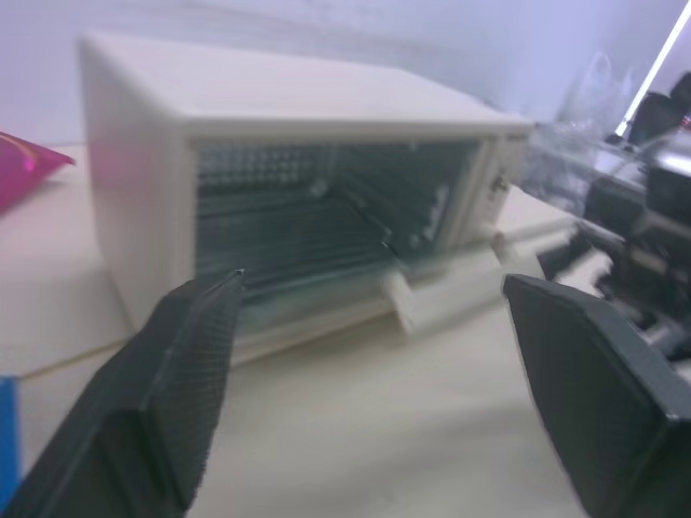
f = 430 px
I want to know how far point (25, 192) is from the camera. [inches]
16.3 in

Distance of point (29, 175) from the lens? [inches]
15.9 in

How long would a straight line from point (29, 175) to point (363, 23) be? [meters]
0.590 m

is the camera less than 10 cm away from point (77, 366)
no

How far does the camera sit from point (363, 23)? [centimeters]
75.0 cm

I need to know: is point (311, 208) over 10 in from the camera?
yes

